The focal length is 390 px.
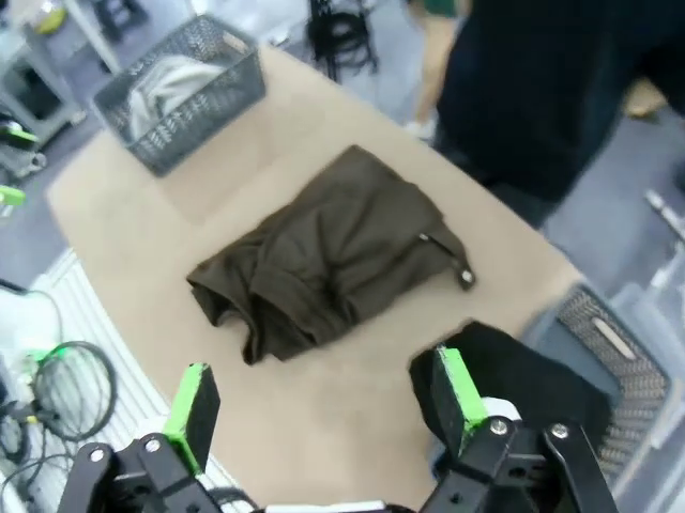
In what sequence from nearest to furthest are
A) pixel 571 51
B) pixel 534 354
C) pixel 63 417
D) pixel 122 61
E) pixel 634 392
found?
pixel 534 354, pixel 571 51, pixel 634 392, pixel 63 417, pixel 122 61

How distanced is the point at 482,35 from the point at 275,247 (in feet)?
1.455

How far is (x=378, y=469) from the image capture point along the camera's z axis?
0.484 m

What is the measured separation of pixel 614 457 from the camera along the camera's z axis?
374 millimetres

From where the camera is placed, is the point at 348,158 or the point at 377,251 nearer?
the point at 377,251

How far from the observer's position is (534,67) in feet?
1.502

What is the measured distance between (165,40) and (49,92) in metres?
1.872

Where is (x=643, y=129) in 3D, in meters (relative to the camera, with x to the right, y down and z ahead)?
(1.729, -0.778, 1.647)

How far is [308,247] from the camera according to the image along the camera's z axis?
0.500 meters

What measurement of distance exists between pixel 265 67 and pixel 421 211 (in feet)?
1.590

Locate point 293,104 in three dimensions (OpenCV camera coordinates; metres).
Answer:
(-0.091, -0.306, 0.692)

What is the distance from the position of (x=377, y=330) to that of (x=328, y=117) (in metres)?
0.393

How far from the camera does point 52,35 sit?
2329 mm

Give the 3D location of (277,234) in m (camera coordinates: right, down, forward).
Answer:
(-0.091, -0.044, 0.547)

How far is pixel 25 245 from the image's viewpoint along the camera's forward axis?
167.8cm

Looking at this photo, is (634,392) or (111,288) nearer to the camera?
(634,392)

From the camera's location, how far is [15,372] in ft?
2.154

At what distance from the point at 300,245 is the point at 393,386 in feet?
0.761

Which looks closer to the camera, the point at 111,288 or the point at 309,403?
the point at 309,403

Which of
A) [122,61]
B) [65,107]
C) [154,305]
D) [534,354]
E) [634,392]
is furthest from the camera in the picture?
[122,61]

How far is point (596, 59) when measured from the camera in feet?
1.227

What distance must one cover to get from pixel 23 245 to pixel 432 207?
7.417 feet

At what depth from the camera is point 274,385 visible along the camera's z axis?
533 mm
